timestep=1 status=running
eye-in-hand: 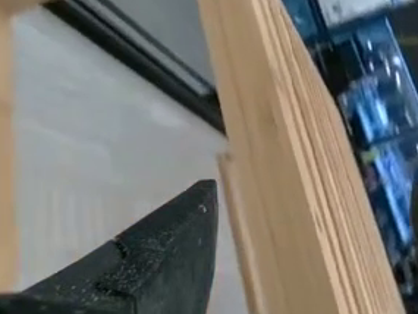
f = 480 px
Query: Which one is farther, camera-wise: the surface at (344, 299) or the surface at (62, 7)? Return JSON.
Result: {"value": "surface at (62, 7)"}
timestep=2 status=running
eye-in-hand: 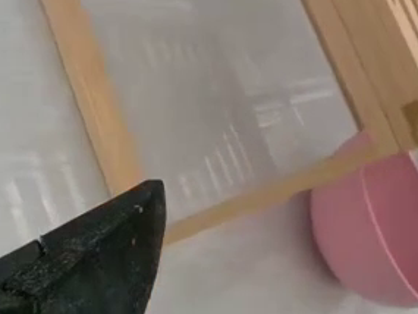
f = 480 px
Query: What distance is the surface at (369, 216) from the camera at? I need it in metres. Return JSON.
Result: {"value_m": 0.324}
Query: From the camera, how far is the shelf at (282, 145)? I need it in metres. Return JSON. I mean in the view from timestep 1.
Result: {"value_m": 0.203}
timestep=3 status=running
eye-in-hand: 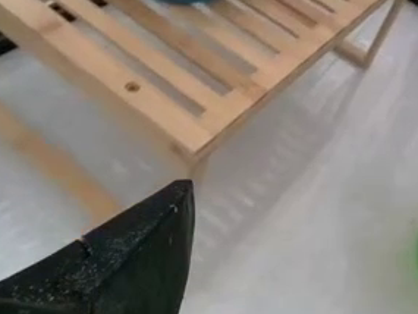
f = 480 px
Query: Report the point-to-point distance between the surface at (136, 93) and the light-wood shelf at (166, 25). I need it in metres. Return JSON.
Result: {"value_m": 0.065}
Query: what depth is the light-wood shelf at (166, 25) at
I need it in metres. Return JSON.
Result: {"value_m": 0.322}
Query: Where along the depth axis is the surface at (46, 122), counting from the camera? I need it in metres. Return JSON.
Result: {"value_m": 0.479}
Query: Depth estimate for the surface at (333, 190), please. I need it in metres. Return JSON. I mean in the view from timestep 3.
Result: {"value_m": 0.487}
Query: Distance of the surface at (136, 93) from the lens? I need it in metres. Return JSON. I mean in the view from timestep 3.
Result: {"value_m": 0.284}
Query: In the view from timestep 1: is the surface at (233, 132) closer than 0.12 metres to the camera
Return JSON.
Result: {"value": false}
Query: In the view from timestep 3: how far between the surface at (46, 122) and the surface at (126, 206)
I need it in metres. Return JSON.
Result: {"value_m": 0.120}
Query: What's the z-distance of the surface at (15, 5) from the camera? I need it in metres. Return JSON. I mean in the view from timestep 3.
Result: {"value_m": 0.309}
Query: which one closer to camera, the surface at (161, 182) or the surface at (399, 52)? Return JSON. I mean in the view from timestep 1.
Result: {"value": "surface at (161, 182)"}
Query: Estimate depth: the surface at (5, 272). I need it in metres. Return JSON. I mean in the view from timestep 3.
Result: {"value_m": 0.391}
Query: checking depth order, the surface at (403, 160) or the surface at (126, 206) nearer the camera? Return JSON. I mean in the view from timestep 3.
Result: {"value": "surface at (126, 206)"}
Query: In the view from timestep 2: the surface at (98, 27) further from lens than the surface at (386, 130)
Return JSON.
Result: {"value": true}
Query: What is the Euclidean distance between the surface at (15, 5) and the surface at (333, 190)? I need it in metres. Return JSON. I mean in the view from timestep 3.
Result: {"value_m": 0.334}
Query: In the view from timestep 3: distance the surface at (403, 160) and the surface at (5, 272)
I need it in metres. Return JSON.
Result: {"value_m": 0.410}
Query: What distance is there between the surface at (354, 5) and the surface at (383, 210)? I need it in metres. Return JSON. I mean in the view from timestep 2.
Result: {"value_m": 0.311}
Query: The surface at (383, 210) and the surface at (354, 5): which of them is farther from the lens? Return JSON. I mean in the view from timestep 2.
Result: {"value": "surface at (383, 210)"}
